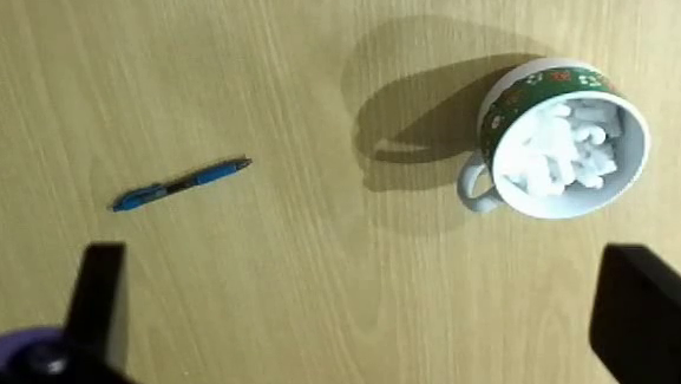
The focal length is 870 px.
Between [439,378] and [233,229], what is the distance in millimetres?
321

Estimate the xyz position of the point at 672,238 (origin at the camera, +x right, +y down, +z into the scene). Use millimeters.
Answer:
(316, 44, 910)

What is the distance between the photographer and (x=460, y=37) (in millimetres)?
744

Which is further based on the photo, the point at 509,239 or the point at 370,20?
the point at 509,239

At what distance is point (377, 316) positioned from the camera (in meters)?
0.937

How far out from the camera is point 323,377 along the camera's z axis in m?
0.988

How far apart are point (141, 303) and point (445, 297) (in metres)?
0.317

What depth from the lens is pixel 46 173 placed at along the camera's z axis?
2.537 ft

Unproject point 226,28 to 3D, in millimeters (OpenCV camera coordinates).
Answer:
(-95, -135, 710)

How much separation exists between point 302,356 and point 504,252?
0.804ft

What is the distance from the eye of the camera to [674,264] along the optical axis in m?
0.933

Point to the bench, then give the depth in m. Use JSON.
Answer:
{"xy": [260, 11], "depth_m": 0.705}

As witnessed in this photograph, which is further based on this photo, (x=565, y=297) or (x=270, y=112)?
(x=565, y=297)

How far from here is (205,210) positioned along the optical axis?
2.702 ft

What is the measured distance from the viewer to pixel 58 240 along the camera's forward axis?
0.825 m

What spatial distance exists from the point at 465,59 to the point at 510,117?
76mm

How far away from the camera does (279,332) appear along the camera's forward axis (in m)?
0.938

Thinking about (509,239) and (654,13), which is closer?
(654,13)
